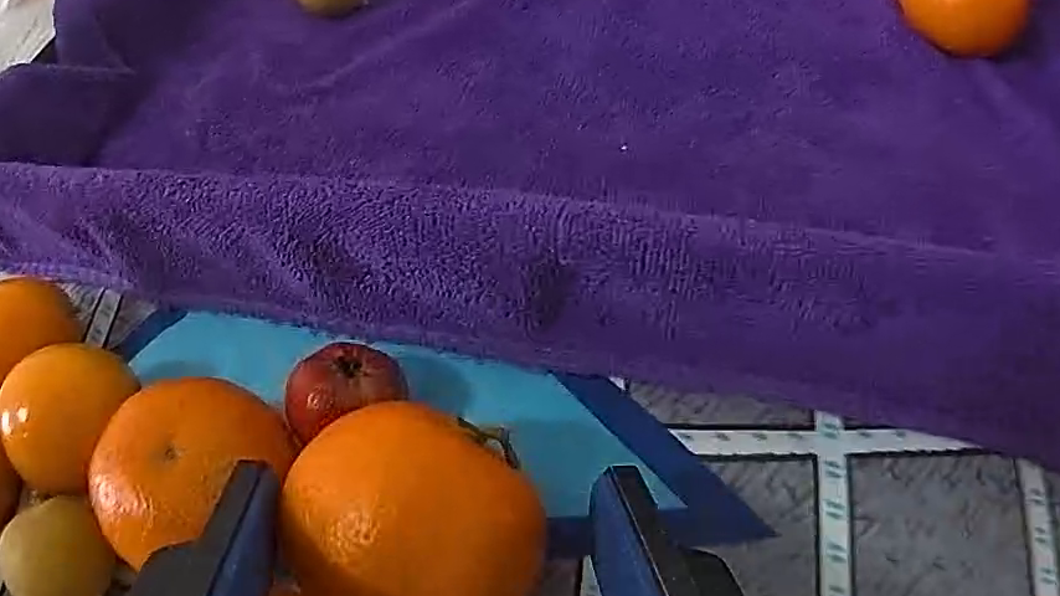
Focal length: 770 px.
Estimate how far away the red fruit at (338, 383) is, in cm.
14.2
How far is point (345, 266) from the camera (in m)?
0.148
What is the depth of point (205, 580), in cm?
8.3
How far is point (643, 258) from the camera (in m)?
0.122
